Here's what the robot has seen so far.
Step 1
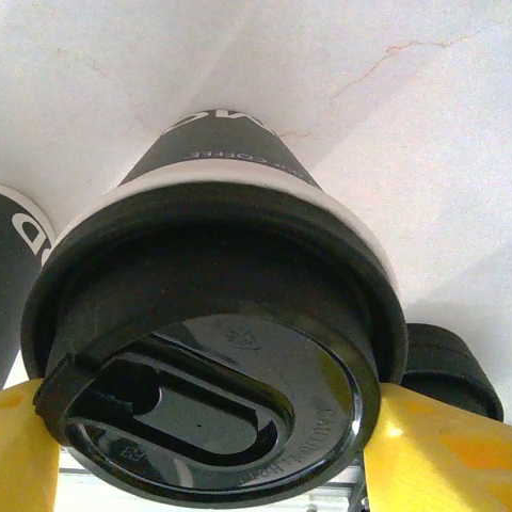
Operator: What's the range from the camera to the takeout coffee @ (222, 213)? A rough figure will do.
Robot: 8 cm
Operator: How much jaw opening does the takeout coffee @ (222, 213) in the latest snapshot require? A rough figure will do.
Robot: 8 cm
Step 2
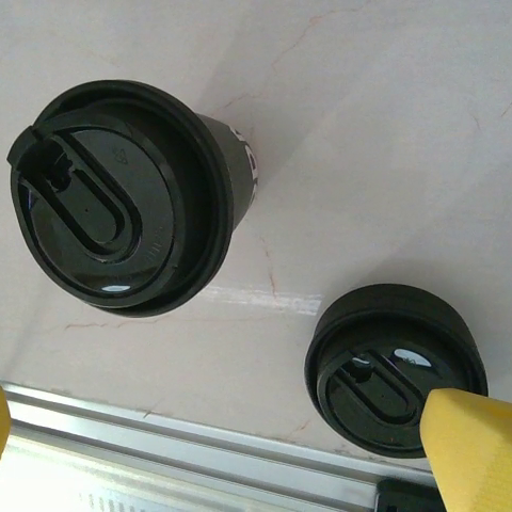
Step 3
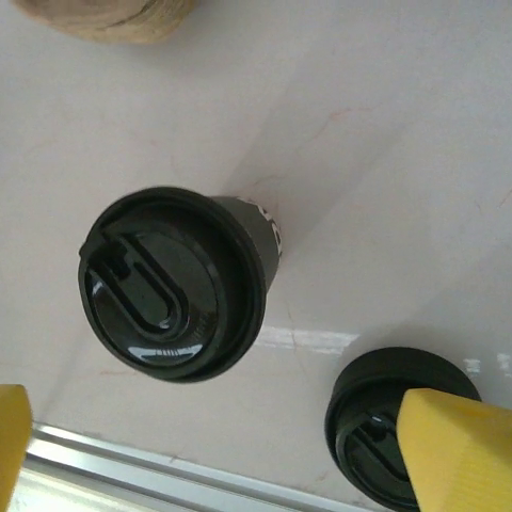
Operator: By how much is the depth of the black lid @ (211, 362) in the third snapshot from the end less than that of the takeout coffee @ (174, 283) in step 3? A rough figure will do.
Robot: 9 cm
